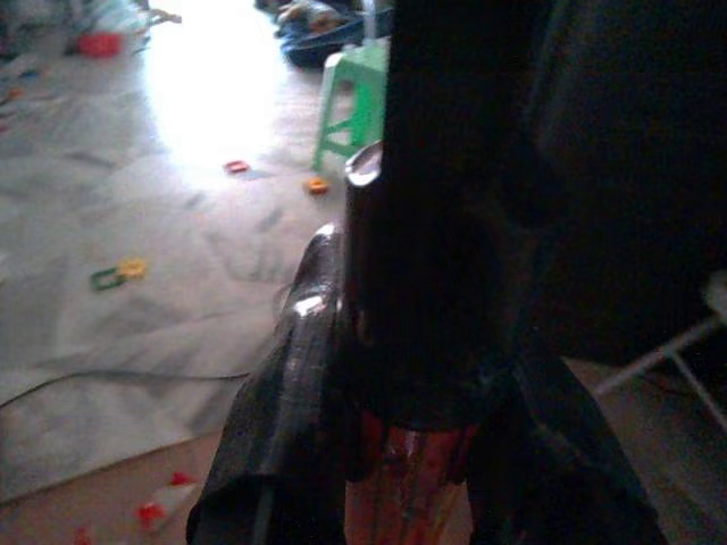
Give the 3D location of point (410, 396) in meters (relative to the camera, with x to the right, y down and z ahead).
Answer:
(0.006, 0.016, 0.060)

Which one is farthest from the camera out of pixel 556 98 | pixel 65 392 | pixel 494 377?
pixel 65 392

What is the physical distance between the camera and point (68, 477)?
0.84 meters

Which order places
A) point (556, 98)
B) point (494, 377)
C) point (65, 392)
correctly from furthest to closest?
point (65, 392)
point (556, 98)
point (494, 377)

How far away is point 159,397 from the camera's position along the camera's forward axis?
95.9 cm

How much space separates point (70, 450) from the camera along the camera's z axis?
868 millimetres

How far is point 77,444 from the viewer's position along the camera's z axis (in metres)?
0.88

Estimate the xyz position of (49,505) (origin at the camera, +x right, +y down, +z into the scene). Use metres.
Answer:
(-0.553, 0.409, 0.810)

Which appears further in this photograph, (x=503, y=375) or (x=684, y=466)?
(x=684, y=466)

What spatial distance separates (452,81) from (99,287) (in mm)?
1311

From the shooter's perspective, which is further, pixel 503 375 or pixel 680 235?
pixel 680 235

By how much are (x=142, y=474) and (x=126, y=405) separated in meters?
0.15

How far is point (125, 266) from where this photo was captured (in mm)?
1247

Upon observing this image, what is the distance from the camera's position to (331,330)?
0.229ft

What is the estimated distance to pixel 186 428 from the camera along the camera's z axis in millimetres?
917

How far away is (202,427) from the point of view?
0.92m

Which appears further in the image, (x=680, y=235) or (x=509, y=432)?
(x=680, y=235)

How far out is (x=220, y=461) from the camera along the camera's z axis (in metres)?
0.06

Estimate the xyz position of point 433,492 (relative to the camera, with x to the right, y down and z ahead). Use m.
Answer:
(0.011, 0.036, 0.075)

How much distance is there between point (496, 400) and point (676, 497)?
1.10 metres

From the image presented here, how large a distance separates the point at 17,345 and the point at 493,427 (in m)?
1.24

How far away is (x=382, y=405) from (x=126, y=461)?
97.9 centimetres

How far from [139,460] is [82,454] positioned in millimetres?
105
